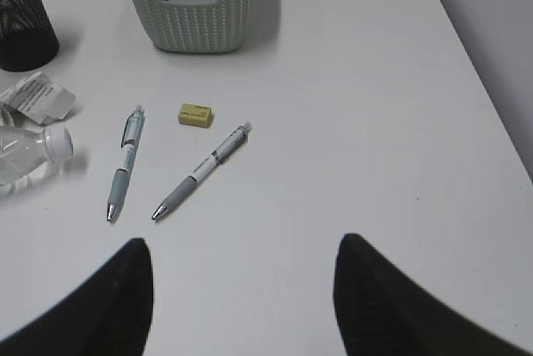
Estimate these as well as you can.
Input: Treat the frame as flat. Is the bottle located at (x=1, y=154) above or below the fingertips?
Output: above
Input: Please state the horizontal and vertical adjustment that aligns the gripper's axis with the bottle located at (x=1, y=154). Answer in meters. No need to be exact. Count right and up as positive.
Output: -0.21, -0.07
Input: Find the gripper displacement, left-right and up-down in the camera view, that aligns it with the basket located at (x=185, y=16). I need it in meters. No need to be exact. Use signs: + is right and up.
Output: -0.06, 0.03
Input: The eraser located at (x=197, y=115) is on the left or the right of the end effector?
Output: left
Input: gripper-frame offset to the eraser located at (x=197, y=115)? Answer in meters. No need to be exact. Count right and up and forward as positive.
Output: -0.04, -0.06, 0.35
